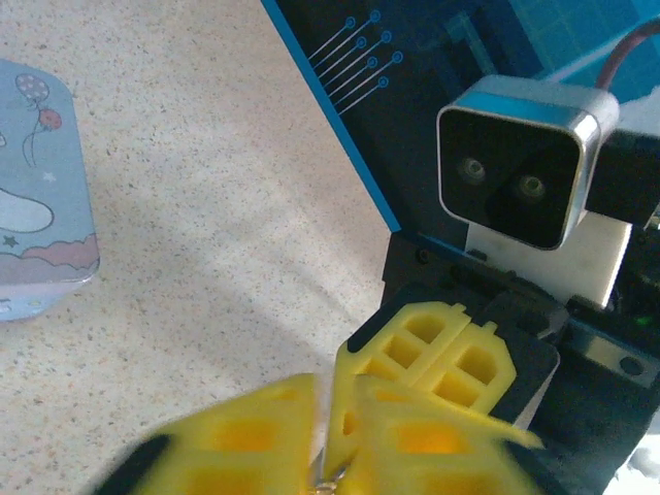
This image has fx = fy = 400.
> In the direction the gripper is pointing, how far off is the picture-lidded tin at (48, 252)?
0.104 m
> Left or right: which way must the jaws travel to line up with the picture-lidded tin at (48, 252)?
left
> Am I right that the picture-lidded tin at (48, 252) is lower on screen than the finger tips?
no
